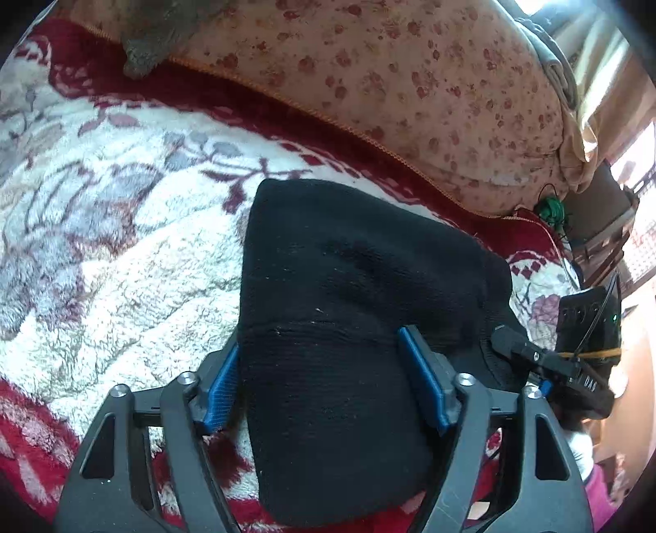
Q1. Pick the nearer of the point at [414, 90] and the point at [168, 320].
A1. the point at [168, 320]

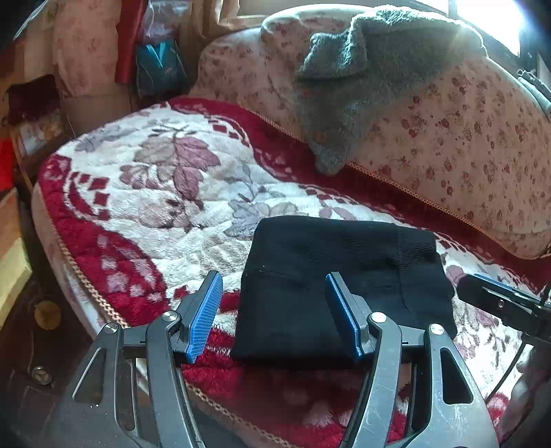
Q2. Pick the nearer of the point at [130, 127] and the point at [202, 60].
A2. the point at [130, 127]

